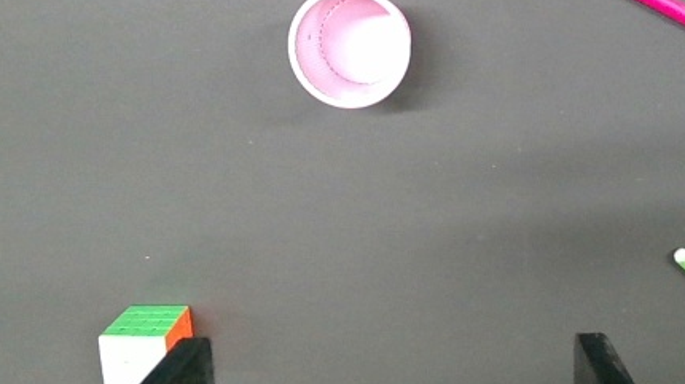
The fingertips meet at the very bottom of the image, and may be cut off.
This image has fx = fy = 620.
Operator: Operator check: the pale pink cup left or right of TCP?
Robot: left
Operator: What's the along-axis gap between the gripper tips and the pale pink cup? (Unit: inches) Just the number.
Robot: 15.6
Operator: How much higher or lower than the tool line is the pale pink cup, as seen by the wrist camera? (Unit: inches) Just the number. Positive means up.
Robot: 4.7
